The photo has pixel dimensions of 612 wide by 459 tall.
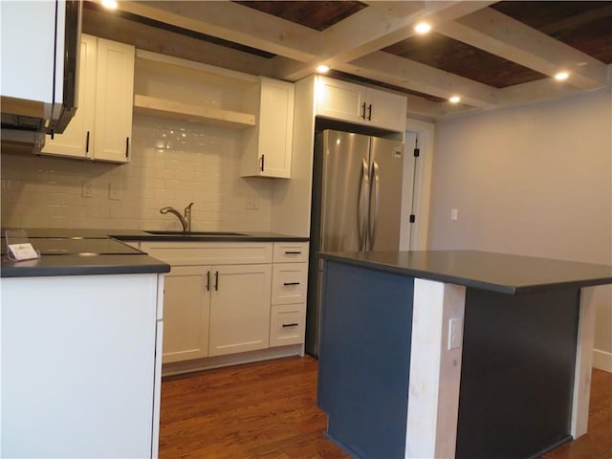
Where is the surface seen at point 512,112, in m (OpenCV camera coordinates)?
(1.95, -1.11, 4.01)

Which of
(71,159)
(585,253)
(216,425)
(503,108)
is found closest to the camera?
(216,425)

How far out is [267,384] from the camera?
9.00ft

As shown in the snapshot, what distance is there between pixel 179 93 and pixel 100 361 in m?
2.53

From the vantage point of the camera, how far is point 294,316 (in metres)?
3.28

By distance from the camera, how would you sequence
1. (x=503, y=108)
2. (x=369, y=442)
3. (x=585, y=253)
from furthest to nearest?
(x=503, y=108) → (x=585, y=253) → (x=369, y=442)

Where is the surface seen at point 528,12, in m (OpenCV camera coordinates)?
(1.36, -1.32, 2.58)

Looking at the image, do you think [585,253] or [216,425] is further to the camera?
[585,253]

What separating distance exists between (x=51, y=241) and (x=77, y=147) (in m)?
1.00

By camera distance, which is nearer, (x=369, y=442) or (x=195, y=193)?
(x=369, y=442)

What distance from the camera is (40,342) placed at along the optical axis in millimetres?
1219

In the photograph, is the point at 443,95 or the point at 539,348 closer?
the point at 539,348

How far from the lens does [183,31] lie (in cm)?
322

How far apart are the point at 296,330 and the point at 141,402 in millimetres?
1990

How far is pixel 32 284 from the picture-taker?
1200 millimetres

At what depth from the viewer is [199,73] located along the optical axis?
10.6ft

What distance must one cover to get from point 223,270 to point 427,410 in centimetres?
176

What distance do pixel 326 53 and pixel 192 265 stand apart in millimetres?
1708

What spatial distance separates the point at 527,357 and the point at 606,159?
2.25 metres

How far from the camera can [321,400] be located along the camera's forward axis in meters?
2.16

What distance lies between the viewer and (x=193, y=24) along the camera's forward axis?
2.45m

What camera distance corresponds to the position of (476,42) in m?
2.62

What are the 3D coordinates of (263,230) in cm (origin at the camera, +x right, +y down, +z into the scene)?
(-38, 1, 376)
